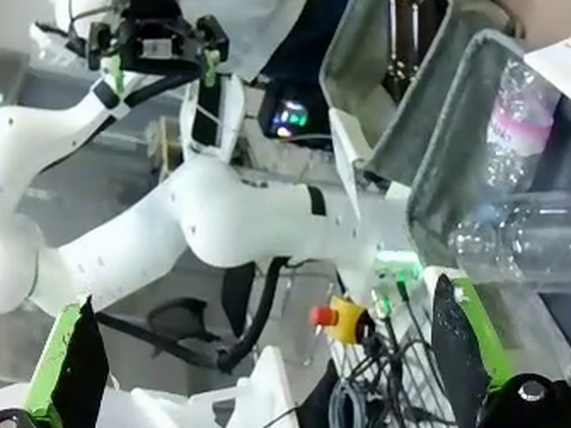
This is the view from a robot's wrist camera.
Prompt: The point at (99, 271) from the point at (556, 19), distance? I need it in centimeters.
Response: 66.8 centimeters.

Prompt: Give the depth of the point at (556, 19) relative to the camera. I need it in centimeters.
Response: 55.9 centimeters.

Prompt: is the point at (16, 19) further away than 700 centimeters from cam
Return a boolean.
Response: False

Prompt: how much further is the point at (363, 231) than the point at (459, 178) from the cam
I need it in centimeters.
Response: 32.4 centimeters.

